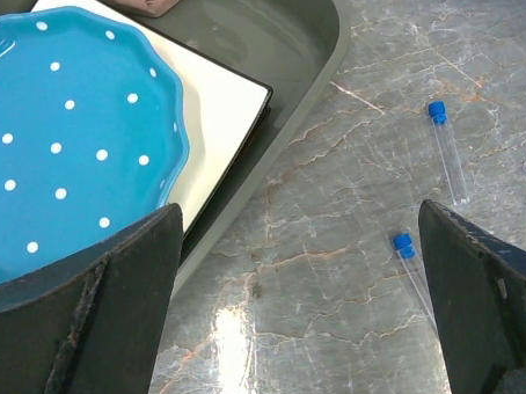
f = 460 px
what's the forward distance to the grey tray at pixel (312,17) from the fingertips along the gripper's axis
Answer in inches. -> around 9.8 inches
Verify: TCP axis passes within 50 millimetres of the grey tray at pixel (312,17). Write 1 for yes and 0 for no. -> 0
